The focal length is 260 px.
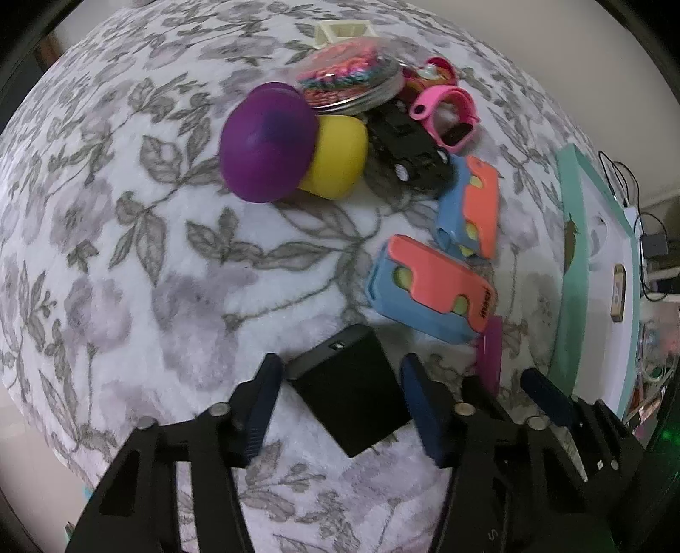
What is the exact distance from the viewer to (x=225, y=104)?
0.444ft

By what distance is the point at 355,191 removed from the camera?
0.143 m

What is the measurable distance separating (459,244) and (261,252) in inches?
4.27

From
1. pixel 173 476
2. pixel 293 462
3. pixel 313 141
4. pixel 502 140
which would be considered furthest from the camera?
pixel 502 140

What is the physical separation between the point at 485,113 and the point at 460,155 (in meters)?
0.084

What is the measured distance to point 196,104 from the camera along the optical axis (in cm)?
13.1

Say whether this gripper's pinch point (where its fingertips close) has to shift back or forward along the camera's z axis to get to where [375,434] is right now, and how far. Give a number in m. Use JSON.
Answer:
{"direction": "back", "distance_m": 0.023}

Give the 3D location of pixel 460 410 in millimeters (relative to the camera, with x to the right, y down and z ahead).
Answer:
(40, 39, 74)

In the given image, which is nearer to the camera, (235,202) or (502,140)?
(235,202)

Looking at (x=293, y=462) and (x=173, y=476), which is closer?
(x=173, y=476)

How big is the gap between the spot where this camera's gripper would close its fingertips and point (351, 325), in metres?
0.020

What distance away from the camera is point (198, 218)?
0.413ft

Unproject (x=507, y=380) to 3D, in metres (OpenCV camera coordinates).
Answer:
(0.121, 0.063, 0.151)

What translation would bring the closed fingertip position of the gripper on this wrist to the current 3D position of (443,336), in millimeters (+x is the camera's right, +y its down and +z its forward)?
(56, -11, 0)

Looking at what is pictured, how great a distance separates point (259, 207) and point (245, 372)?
8.8cm

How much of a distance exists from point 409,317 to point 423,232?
0.056 m

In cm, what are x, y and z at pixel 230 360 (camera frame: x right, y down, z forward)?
(-5.5, 3.5, 12.2)

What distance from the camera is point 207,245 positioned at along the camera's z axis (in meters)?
0.126

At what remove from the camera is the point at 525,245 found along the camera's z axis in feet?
0.544

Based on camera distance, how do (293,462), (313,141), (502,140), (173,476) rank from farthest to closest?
(502,140) → (293,462) → (313,141) → (173,476)

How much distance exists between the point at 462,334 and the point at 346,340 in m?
0.065

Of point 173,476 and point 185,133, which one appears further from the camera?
point 185,133

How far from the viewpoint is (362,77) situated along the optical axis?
0.104m

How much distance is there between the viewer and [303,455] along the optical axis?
123 millimetres

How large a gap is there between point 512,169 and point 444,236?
11.9 cm

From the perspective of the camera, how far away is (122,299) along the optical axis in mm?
113

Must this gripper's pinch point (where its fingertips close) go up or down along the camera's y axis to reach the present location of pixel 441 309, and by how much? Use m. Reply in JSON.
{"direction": "up", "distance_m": 0.026}
